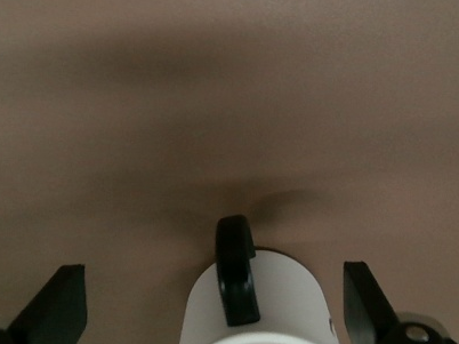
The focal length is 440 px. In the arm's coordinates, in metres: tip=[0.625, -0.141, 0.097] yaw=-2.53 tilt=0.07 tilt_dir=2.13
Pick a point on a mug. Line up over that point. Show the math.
Mug: at (257, 325)
Going straight down, the gripper lands at: (224, 177)
Gap right in the picture: about 0.017 m
Gap up in the picture: about -0.049 m
Picture right, in the arm's axes = (cos(yaw), sin(yaw)) = (cos(-2.53), sin(-2.53)) = (-0.819, -0.574)
Picture up, in the arm's axes = (-sin(yaw), cos(yaw)) = (0.574, -0.819)
Move = gap right * picture right + gap up * picture up = 0.017 * (-0.819, -0.574) + (-0.049) * (0.574, -0.819) = (-0.042, 0.030) m
Goal = tip + move = (0.625, -0.141) + (-0.042, 0.030) = (0.583, -0.111) m
Distance to move = sqrt((-0.042)^2 + 0.030^2) = 0.052 m
Lined up before the move (within 0.02 m)? 0.052 >= 0.02, so no
